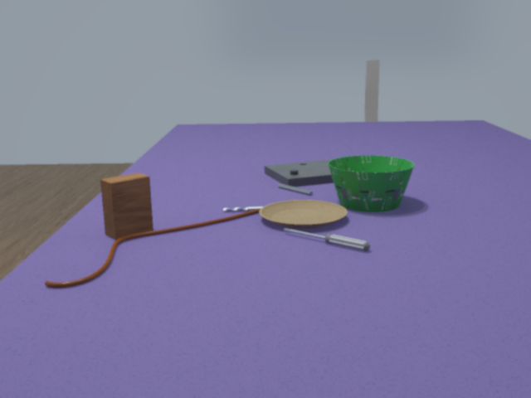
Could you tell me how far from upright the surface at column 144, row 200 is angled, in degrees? 0
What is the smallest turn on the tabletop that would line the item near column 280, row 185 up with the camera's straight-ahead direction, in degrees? 42
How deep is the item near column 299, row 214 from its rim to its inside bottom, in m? 0.010
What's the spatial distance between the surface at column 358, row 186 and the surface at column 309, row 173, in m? 0.229
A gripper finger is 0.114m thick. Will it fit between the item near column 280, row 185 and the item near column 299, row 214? No
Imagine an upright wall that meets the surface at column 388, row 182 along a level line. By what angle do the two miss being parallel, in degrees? 16
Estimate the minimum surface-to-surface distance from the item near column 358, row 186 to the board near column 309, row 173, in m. 0.100
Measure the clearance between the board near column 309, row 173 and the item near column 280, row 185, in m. 0.007
